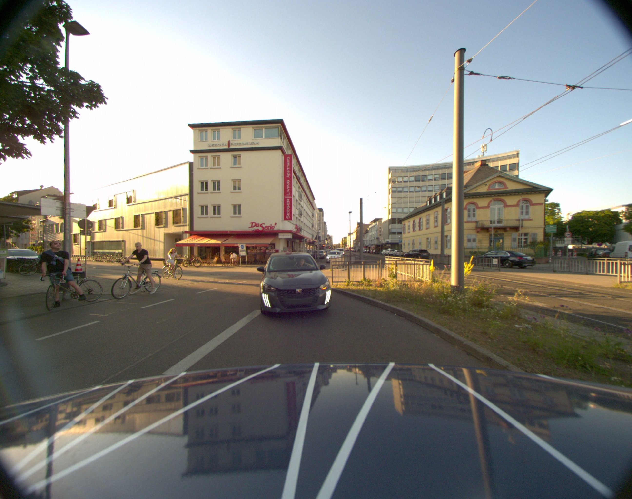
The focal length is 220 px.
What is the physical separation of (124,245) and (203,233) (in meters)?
19.2

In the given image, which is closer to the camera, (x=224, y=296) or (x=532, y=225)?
(x=224, y=296)

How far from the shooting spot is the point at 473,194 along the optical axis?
30.0 m

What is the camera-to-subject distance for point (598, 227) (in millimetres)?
68432

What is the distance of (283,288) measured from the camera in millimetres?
4898

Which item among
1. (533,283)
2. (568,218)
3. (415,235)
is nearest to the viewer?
(533,283)

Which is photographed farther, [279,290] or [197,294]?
[197,294]

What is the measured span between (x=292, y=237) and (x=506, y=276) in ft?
66.2

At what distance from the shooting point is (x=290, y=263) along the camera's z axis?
6.37m

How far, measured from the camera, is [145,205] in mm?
30341

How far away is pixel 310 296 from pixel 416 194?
72.2m

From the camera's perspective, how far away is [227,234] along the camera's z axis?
2449cm

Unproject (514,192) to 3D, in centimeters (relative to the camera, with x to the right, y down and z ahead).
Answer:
(2516, -764, 2832)

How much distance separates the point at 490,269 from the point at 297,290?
1588 centimetres

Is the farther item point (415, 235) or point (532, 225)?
point (415, 235)

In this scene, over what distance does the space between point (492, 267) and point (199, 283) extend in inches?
706

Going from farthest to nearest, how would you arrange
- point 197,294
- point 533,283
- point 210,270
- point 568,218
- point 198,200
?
point 568,218, point 198,200, point 210,270, point 533,283, point 197,294

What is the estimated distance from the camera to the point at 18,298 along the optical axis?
763 centimetres

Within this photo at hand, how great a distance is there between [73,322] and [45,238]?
236 ft

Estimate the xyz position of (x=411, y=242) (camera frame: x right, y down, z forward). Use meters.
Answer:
(21.14, -2.20, 49.57)

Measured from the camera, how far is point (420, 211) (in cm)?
4362

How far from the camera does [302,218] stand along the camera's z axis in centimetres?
4112

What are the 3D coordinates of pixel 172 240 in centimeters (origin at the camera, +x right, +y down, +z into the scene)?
(-1934, -158, 2966)
